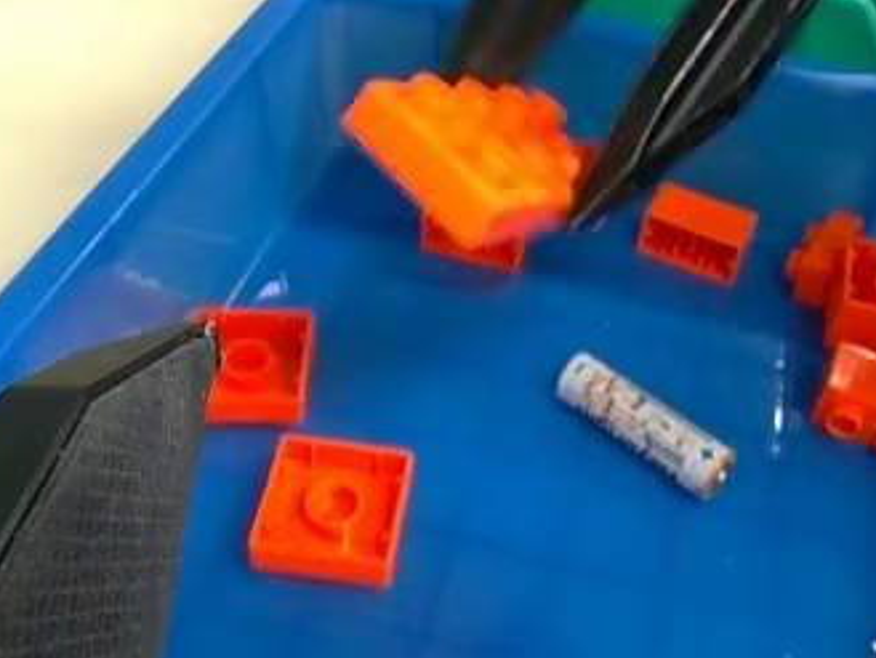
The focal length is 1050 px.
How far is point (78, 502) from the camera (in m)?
0.07
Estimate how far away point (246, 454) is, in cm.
24.8
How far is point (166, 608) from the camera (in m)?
0.09
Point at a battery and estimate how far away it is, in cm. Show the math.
Location: (643, 424)
Opposite edges: (562, 369), (724, 481)
Size in the image = sqrt((724 - 562)^2 + (481 - 369)^2) = 197 px
Real size ≈ 4.8 cm
Depth = focal length * real size / size in the image = 1050 * 4.8 / 197 = 25.6 cm
